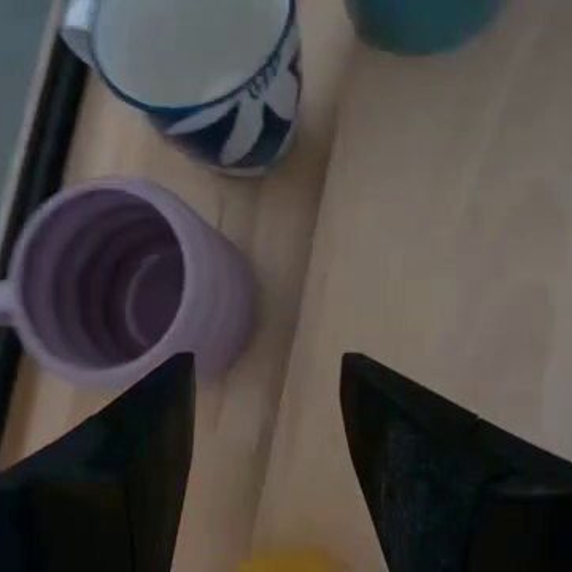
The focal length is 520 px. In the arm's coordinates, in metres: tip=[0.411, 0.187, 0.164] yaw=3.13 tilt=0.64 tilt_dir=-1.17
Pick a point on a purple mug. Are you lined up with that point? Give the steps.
Purple mug: pixel (129, 299)
Going straight down, the gripper lands at: (331, 394)
Gap right in the picture ≈ -0.098 m
Gap up in the picture ≈ 0.047 m
Picture right, in the arm's axes = (cos(yaw), sin(yaw)) = (cos(3.13), sin(3.13)) = (-1.000, 0.012)
Picture up, in the arm's axes = (-sin(yaw), cos(yaw)) = (-0.012, -1.000)
Move = gap right · picture right + gap up · picture up = -0.098 · (-1.000, 0.012) + 0.047 · (-0.012, -1.000) = (0.097, -0.048) m
New position = tip + move = (0.411, 0.187) + (0.097, -0.048) = (0.508, 0.139) m
Distance to move = √(0.097² + (-0.048)²) = 0.108 m
Lined up (within 0.02 m)? 0.108 ≥ 0.02, so no
